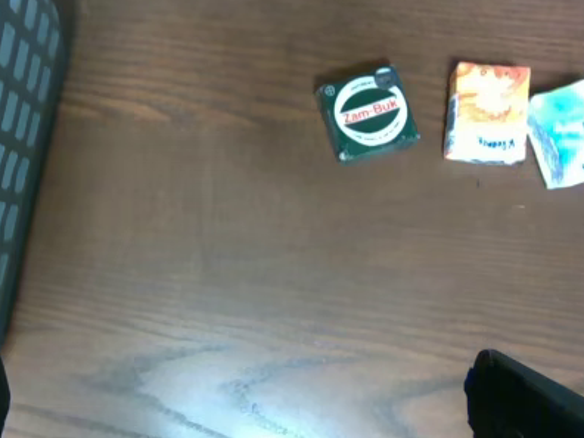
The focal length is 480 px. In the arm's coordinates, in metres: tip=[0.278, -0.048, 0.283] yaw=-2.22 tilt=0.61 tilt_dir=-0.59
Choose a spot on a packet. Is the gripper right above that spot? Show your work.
Packet: at (577, 146)
Spot straight below the gripper: (246, 305)
Error right in the image ≈ 0.245 m
Error up in the image ≈ 0.118 m
Image right, in the arm's axes = (cos(yaw), sin(yaw)) = (cos(-2.22), sin(-2.22)) = (-0.605, -0.797)
Image up, in the arm's axes = (-sin(yaw), cos(yaw)) = (0.797, -0.605)
Move = error right × image right + error up × image up = 0.245 × (-0.605, -0.797) + 0.118 × (0.797, -0.605) = (-0.054, -0.267) m
Target = tip + move = (0.278, -0.048) + (-0.054, -0.267) = (0.224, -0.315) m
Distance to move = √((-0.054)² + (-0.267)²) = 0.272 m
Lined up (within 0.02 m)? 0.272 ≥ 0.02, so no
